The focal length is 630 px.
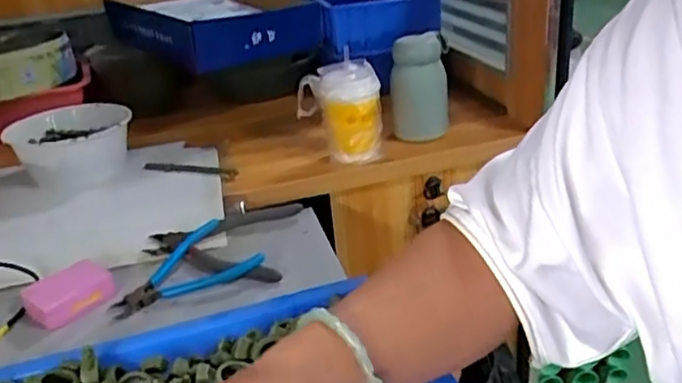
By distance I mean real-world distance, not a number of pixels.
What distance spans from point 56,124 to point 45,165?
5.64 inches

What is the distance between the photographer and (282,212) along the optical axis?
764mm

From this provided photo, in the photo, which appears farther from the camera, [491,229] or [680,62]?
[491,229]

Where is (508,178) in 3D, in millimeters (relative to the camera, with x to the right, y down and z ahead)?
(104, -8, 387)

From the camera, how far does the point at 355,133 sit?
0.838 metres

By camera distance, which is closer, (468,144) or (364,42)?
(468,144)

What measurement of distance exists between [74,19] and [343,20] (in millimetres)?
638

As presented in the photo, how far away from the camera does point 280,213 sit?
2.497 feet

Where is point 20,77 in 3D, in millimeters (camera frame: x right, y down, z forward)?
(-543, -194, 1063)

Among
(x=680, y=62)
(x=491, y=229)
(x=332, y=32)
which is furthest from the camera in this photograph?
(x=332, y=32)

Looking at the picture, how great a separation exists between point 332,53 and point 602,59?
0.806m

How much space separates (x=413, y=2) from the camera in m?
1.051

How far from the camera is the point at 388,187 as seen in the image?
877 millimetres

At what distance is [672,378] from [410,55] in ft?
1.954

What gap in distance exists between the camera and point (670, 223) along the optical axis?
0.939 ft

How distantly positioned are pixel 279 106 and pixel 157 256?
528 millimetres

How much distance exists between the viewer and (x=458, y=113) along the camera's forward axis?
1.011m

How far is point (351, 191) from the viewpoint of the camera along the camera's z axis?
2.821ft

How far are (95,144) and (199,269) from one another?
11.72 inches

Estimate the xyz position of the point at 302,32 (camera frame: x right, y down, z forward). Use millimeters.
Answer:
(-63, -258, 1020)

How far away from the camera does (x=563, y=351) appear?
39.8cm

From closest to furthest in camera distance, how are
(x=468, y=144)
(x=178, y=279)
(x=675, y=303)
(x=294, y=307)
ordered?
(x=675, y=303)
(x=294, y=307)
(x=178, y=279)
(x=468, y=144)

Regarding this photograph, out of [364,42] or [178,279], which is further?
[364,42]
